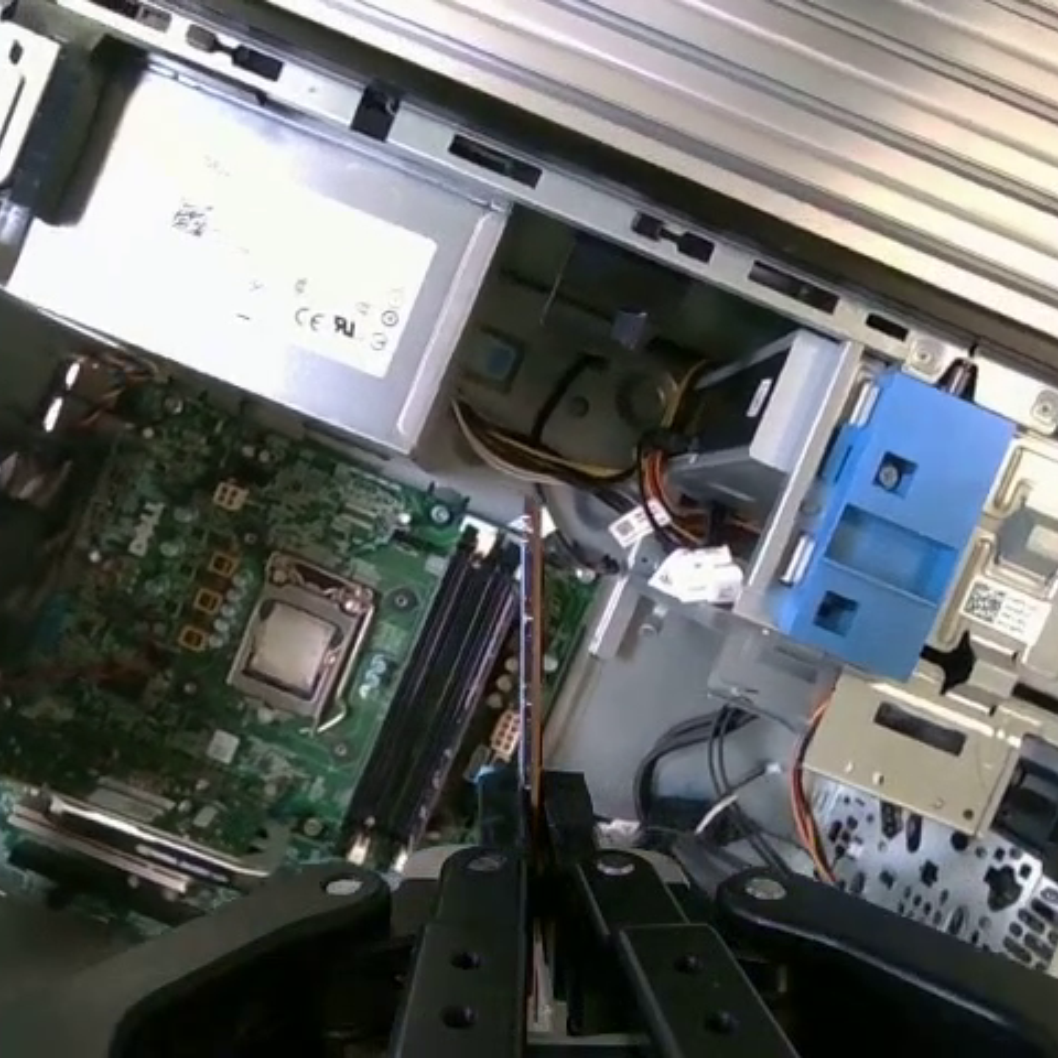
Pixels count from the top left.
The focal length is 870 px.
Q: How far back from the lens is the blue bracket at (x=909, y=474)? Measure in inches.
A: Around 9.8 in.
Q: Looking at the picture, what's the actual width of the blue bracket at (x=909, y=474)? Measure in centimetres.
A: Around 4.4 cm, I'd say.
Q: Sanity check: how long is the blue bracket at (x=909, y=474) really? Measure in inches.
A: Roughly 3.2 in.
